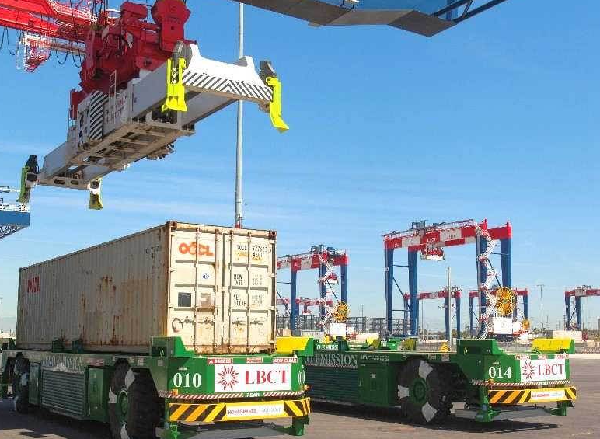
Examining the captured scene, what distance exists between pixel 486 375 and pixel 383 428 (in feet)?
7.10

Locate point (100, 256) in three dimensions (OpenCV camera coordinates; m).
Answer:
(-3.61, 0.68, 12.76)

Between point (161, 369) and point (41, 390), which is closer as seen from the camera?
point (161, 369)

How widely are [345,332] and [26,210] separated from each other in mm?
17733

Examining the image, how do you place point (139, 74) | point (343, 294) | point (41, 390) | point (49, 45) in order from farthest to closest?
point (343, 294), point (49, 45), point (41, 390), point (139, 74)

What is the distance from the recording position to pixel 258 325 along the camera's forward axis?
11.5 m

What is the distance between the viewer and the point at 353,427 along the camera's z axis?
1334 cm

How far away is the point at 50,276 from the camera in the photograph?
15.1 meters

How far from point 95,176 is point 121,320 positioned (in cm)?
518

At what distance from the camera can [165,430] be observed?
31.6 feet

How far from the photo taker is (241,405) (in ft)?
33.1

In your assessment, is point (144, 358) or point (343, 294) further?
point (343, 294)

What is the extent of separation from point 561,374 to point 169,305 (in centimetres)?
805

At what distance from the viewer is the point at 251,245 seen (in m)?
11.5

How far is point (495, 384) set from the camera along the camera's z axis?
1267 centimetres

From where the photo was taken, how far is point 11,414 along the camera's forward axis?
15.0 metres

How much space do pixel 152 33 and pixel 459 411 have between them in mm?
8708

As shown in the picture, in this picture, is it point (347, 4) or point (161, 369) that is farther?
point (347, 4)

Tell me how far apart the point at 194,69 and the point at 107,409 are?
18.0ft

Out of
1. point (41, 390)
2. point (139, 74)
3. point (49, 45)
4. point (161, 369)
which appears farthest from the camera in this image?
point (49, 45)

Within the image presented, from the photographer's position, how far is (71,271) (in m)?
14.0

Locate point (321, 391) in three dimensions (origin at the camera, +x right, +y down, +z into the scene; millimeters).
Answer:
(501, 4028, 16499)

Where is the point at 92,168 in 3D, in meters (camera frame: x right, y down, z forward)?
(-4.61, -1.14, 15.73)
